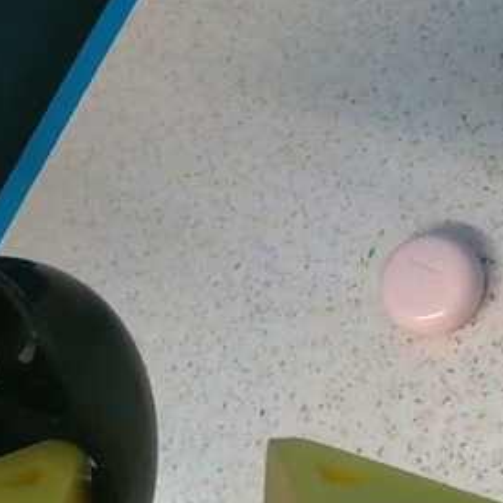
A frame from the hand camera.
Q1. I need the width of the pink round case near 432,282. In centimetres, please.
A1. About 4.8cm, judging by the image.

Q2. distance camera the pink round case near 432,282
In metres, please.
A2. I'd estimate 0.330m.

